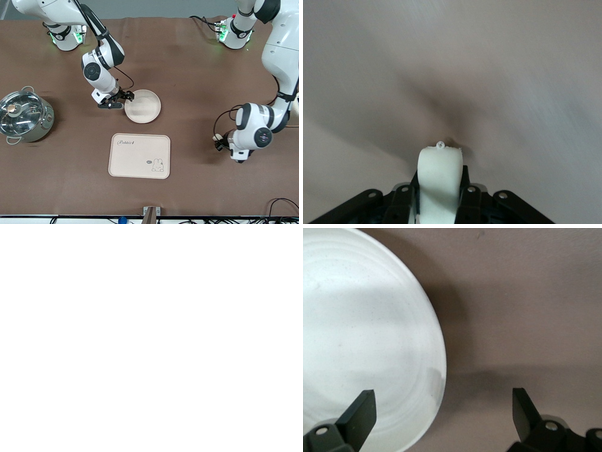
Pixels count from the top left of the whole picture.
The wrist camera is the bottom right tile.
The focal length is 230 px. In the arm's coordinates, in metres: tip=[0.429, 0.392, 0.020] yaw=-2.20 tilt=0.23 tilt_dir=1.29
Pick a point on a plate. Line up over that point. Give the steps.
Plate: pixel (343, 326)
Where the gripper would land: (444, 393)
Gap right in the image: about -0.091 m
Gap up in the image: about 0.039 m
Image right, in the arm's axes = (cos(yaw), sin(yaw)) = (cos(-2.20), sin(-2.20)) = (-0.589, -0.808)
Image up, in the arm's axes = (-sin(yaw), cos(yaw)) = (0.808, -0.589)
Move = gap right * image right + gap up * image up = -0.091 * (-0.589, -0.808) + 0.039 * (0.808, -0.589) = (0.085, 0.051) m
Target = tip + move = (0.429, 0.392) + (0.085, 0.051) = (0.514, 0.443) m
Distance to move = sqrt(0.085^2 + 0.051^2) = 0.099 m
Lined up before the move (within 0.02 m)? 0.099 >= 0.02, so no
